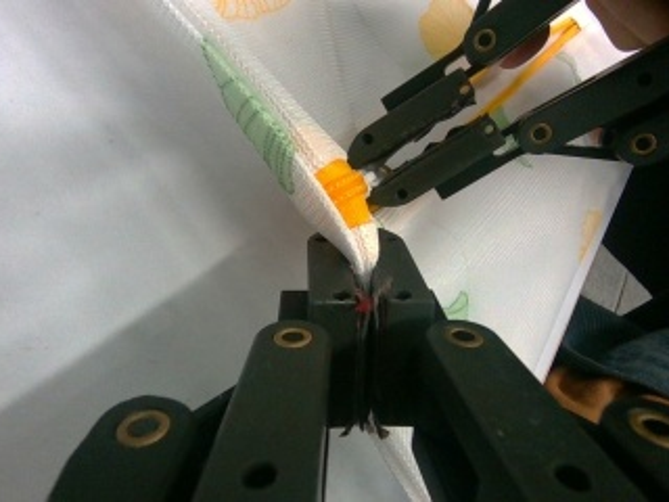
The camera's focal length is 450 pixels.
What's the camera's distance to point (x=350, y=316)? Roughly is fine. Maybe 0.08 metres.
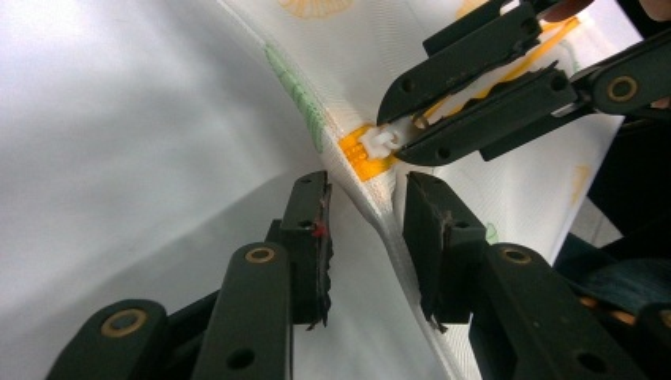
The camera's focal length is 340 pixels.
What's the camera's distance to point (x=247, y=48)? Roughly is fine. Maybe 0.14 metres.
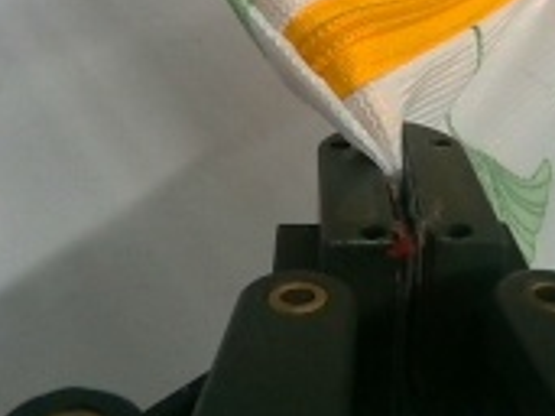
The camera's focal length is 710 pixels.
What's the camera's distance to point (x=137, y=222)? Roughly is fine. Maybe 0.15 metres.
